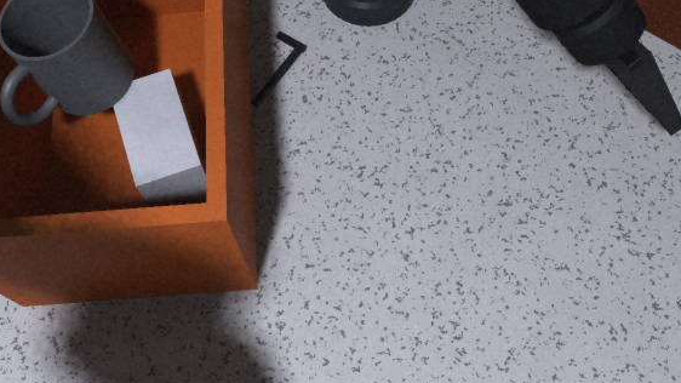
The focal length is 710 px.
Query: distance camera the mug at (x=69, y=70)
Result: 52.2 cm from the camera.
Query: what is distance of pixel (x=359, y=263) to the camera
Result: Pixel (x=359, y=263) sits about 60.3 cm away.
Query: Determine whether the block at (x=161, y=142) is located at a distance greater than 90 cm from the camera.
Result: No
Query: I want the one farther from the camera, pixel (x=56, y=283) or the hex key at (x=282, y=68).
Result: The hex key at (x=282, y=68) lies farther out.
